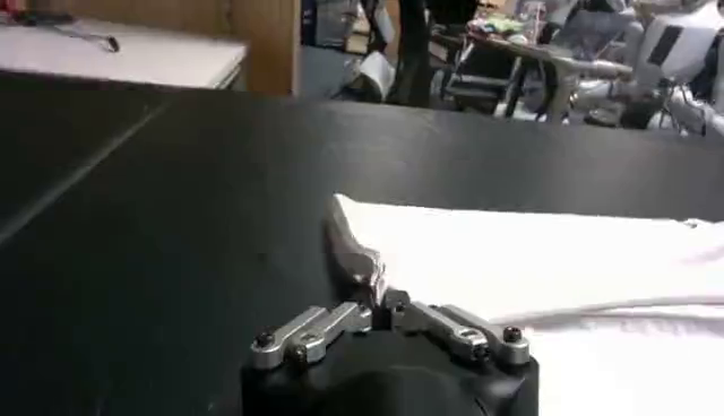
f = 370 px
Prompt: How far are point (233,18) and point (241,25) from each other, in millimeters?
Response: 29 mm

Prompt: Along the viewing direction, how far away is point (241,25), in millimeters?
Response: 1049 mm

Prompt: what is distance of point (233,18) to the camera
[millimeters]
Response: 1049 mm

